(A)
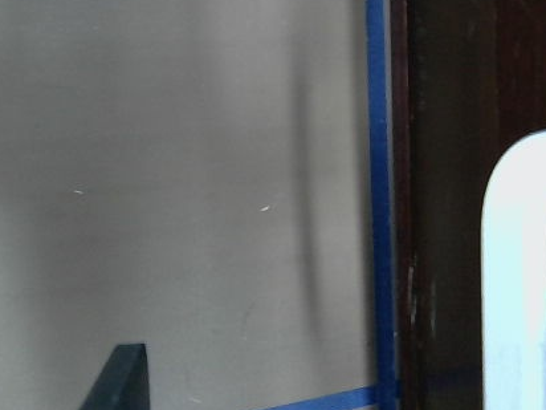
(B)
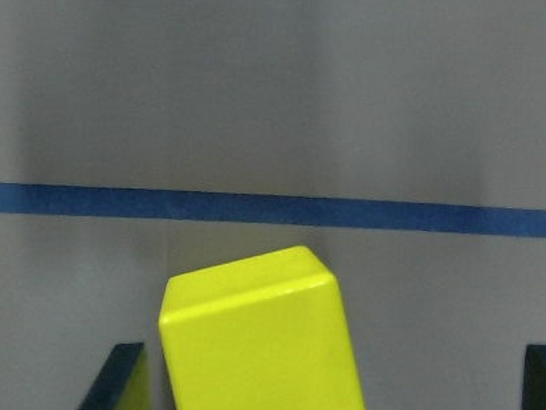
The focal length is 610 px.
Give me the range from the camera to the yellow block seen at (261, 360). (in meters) 0.167 meters
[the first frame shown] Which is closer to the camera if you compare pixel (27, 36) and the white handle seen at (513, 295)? the white handle seen at (513, 295)
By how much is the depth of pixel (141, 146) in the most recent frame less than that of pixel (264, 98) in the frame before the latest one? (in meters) 0.067 meters
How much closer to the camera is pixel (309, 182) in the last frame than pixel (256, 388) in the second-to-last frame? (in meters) 0.075 meters
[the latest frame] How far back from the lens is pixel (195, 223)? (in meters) 0.207 meters
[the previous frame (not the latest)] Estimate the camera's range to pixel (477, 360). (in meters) 0.253 meters
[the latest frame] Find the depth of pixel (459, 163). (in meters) 0.215 meters
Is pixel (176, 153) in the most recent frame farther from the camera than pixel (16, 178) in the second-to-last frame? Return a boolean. false
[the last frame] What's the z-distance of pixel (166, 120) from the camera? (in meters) 0.204 meters
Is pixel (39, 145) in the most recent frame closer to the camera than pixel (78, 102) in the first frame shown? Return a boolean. true
